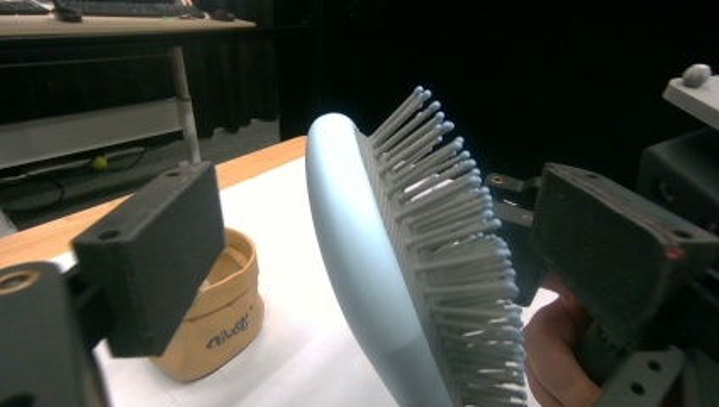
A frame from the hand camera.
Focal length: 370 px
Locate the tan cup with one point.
[217, 317]
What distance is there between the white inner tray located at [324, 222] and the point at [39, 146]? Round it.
Not found
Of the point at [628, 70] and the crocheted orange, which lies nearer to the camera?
Not found
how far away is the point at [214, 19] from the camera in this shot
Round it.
Approx. 4 feet
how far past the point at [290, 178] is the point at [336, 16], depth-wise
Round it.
Approx. 3 feet
